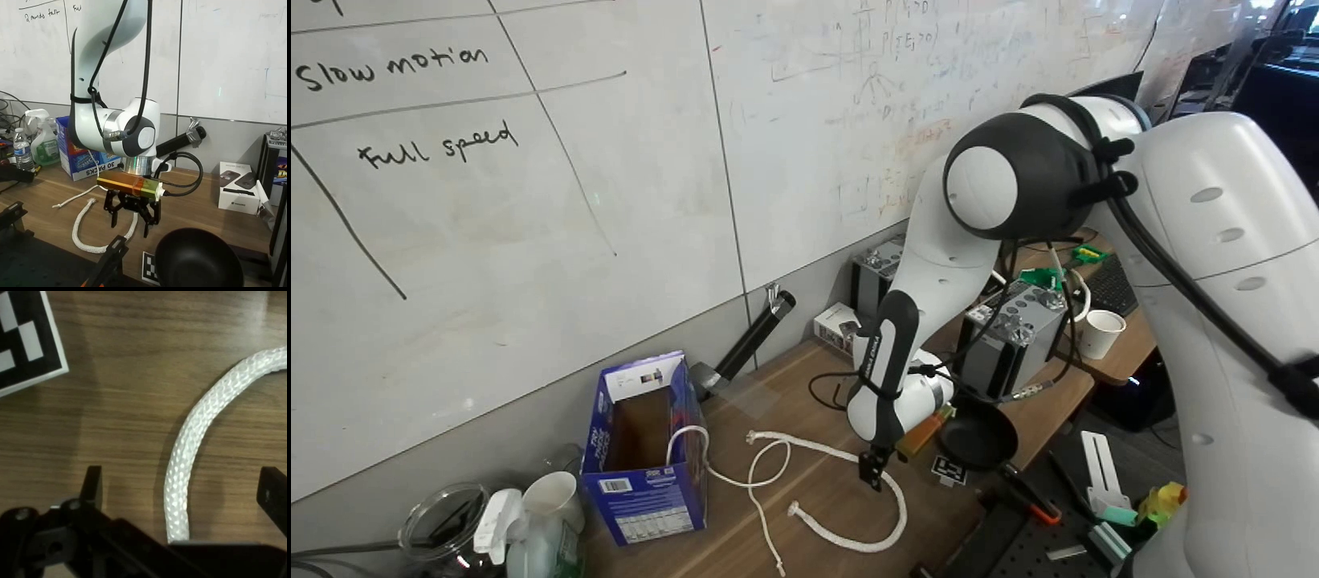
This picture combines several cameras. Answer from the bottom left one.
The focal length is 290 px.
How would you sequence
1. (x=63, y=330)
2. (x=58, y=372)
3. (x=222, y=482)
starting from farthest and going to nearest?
1. (x=222, y=482)
2. (x=63, y=330)
3. (x=58, y=372)

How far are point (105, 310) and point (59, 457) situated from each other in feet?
0.301

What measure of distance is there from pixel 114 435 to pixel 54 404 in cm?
4.1

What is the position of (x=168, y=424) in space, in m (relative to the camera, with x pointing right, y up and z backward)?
(0.015, 0.006, -0.183)

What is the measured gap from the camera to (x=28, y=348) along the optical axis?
0.144 metres

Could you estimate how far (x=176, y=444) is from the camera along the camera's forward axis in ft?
0.578

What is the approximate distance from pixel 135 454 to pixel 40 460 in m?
0.058

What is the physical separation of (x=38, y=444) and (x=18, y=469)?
19mm

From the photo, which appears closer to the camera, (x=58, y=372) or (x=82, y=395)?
(x=58, y=372)

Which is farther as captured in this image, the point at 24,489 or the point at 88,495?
the point at 24,489

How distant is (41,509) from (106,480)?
0.145ft

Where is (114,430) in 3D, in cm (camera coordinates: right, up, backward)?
(-1.8, 0.2, -17.9)

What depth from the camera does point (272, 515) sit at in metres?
0.150

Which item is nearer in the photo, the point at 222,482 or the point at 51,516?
the point at 51,516

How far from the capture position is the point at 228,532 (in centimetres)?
19.4

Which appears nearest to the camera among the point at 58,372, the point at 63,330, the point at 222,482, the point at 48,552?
the point at 48,552

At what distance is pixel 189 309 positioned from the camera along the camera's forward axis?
0.583 ft

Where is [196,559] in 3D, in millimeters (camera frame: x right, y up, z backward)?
(16, -38, -89)

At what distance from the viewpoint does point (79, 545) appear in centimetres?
11.4

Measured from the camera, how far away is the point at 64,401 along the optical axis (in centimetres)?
17.3

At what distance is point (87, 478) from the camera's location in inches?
5.43

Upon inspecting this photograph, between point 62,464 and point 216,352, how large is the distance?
0.382 feet

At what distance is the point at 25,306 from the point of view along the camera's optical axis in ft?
0.456
